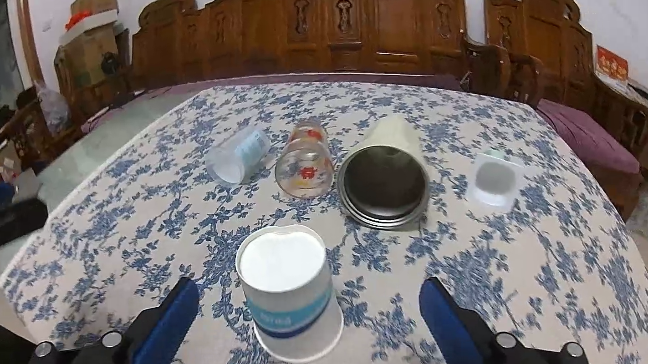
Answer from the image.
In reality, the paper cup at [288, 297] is 2.0 inches wide.
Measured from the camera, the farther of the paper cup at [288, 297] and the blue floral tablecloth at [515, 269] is the blue floral tablecloth.
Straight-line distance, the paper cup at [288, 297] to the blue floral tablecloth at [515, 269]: 8.9 inches.
